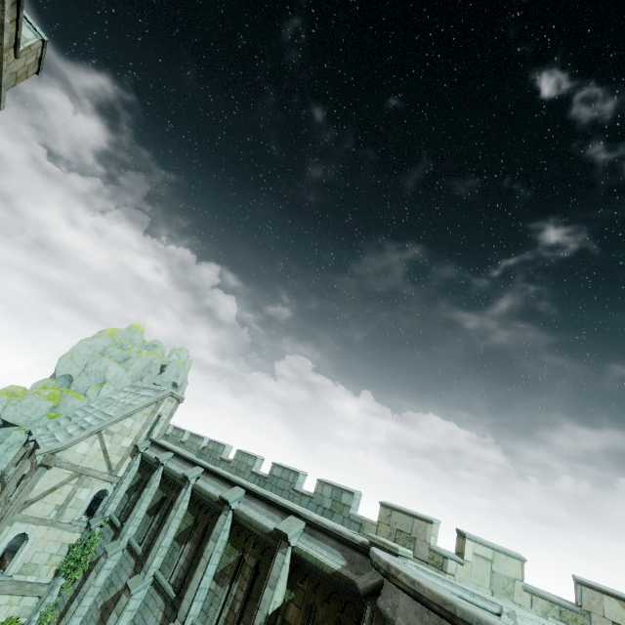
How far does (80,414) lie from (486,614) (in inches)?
1097

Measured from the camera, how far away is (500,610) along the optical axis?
7.80m

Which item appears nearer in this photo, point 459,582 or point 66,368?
point 459,582

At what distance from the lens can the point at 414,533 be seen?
11695 millimetres

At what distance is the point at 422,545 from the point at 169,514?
11.5 metres

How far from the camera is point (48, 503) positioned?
17547 millimetres

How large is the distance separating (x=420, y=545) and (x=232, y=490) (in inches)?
299

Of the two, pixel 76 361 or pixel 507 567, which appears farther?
pixel 76 361

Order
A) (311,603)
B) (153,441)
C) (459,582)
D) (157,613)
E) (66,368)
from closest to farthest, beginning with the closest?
1. (311,603)
2. (459,582)
3. (157,613)
4. (153,441)
5. (66,368)

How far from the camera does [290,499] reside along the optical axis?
15891 millimetres

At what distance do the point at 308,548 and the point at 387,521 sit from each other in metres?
4.08

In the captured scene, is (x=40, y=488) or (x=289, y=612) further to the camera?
(x=40, y=488)

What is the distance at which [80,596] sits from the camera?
14930 millimetres

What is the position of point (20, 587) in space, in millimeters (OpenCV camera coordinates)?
(-15158, 14295, 16250)

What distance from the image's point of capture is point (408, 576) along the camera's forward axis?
19.4 feet

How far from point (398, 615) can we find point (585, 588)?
9028 mm

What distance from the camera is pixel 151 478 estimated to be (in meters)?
17.8

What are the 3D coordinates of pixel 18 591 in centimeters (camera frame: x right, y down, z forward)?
(-1524, 1443, 1617)

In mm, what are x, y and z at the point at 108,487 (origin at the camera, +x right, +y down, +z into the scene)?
(-12756, 10982, 19578)

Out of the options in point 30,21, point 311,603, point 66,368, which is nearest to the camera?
point 30,21

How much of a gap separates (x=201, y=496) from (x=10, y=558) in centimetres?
1401

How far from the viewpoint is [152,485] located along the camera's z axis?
57.0 feet

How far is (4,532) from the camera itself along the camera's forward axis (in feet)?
53.3
